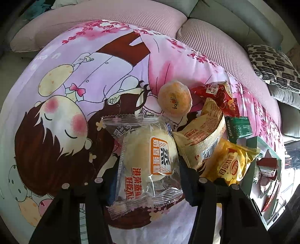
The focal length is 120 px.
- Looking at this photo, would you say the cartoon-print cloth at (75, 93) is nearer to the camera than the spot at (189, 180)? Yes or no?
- No.
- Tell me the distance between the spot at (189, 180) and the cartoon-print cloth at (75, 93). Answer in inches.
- I'd say 6.3 inches.
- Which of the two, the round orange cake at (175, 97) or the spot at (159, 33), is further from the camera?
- The spot at (159, 33), I'd say.
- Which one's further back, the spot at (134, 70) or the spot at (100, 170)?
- The spot at (134, 70) is further away.
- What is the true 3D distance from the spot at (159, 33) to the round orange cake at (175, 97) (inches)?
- About 8.7 inches.
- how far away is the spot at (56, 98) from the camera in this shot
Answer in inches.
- It's roughly 4.5 inches from the lens.
